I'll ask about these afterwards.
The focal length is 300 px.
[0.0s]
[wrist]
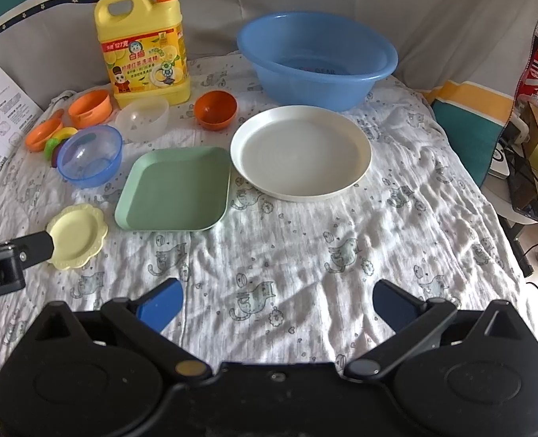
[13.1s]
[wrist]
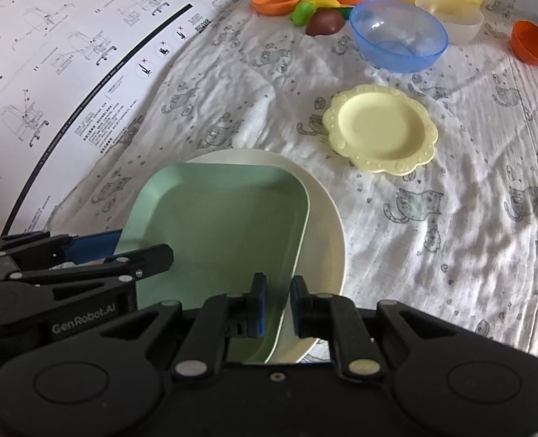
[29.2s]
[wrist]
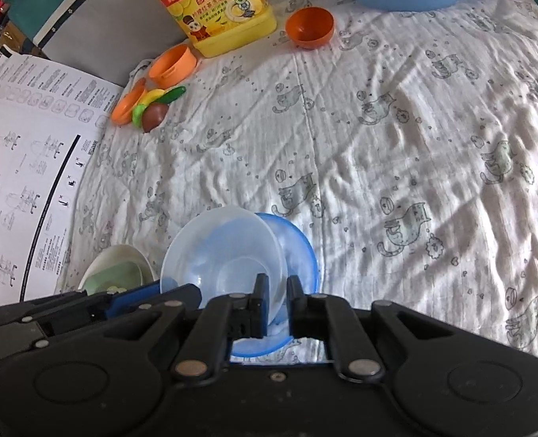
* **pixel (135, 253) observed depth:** 0.310 m.
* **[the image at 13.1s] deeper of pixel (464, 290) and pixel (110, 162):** Pixel (110, 162).
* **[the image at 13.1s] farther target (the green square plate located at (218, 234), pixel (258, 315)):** The green square plate located at (218, 234).
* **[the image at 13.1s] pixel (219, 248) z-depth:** 0.182 m.
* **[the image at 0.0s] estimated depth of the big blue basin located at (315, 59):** 0.559 m.
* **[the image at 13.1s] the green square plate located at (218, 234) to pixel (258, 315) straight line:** 0.093 m.
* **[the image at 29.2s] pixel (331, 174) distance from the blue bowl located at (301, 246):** 0.098 m.
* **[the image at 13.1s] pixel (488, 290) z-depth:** 0.160 m.
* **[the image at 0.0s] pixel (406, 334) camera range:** 0.067 m.
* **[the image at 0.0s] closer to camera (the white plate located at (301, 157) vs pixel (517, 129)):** The white plate located at (301, 157).
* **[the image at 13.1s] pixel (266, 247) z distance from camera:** 0.173 m.
